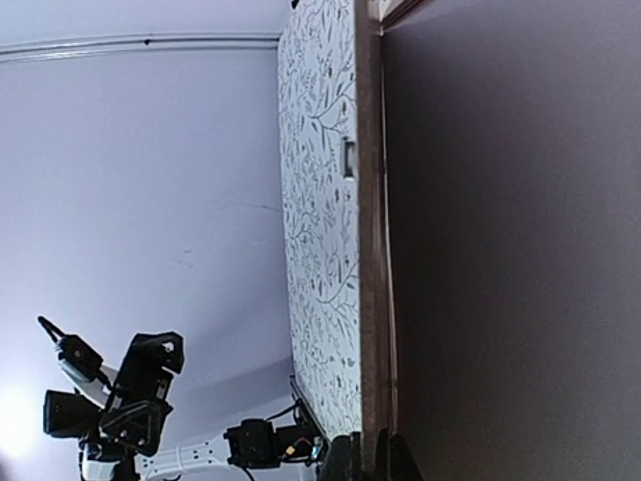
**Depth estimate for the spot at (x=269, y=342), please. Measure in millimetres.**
1007mm

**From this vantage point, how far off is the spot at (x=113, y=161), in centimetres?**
90.5cm

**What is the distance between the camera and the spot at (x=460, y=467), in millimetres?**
294mm

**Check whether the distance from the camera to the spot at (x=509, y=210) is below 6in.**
No

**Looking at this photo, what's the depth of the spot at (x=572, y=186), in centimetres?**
18.3cm

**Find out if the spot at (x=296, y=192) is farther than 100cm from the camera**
No

